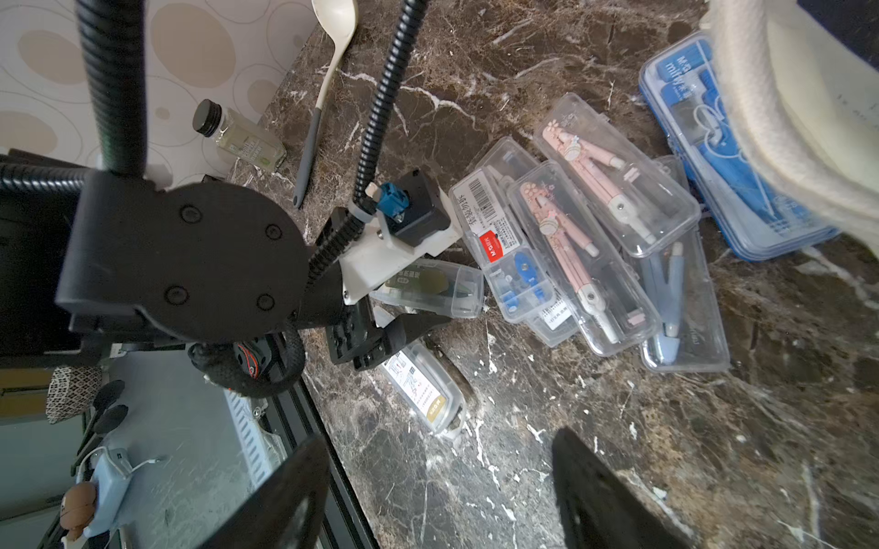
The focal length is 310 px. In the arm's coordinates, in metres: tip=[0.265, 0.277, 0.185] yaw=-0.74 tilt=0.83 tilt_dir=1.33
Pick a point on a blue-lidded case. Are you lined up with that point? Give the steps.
Blue-lidded case: pixel (764, 223)
Going straight down, the gripper lands at: (540, 390)
Offset right in the picture ≈ 0.143 m
Offset up in the picture ≈ 0.100 m
Picture right, in the arm's axes = (cos(yaw), sin(yaw)) = (cos(-0.74), sin(-0.74)) = (0.738, -0.674)
Picture up, in the arm's axes = (-sin(yaw), cos(yaw)) = (0.674, 0.738)
Move = offset right · picture right + offset up · picture up = 0.143 · (0.738, -0.674) + 0.100 · (0.674, 0.738) = (0.173, -0.023) m
Goal = tip + move = (0.265, 0.277) + (0.173, -0.023) = (0.438, 0.254) m
Length of the move = √(0.173² + (-0.023)²) = 0.175 m
Lined up (within 0.02 m)? 0.175 ≥ 0.02, so no
